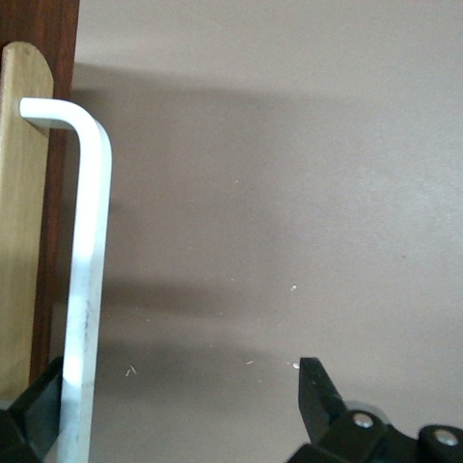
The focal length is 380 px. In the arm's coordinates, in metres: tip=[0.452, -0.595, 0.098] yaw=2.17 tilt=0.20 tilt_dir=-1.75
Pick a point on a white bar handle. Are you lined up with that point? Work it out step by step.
White bar handle: pixel (85, 290)
Where the gripper would land: (220, 328)
Error right in the picture ≈ -0.024 m
Error up in the picture ≈ 0.042 m
Picture right, in the arm's axes = (cos(yaw), sin(yaw)) = (cos(2.17), sin(2.17)) = (-0.564, 0.826)
Picture up, in the arm's axes = (-sin(yaw), cos(yaw)) = (-0.826, -0.564)
Move = error right * picture right + error up * picture up = -0.024 * (-0.564, 0.826) + 0.042 * (-0.826, -0.564) = (-0.021, -0.044) m
Target = tip + move = (0.452, -0.595) + (-0.021, -0.044) = (0.431, -0.639) m
Distance to move = sqrt((-0.021)^2 + (-0.044)^2) = 0.049 m
Lined up (within 0.02 m)? 0.049 >= 0.02, so no
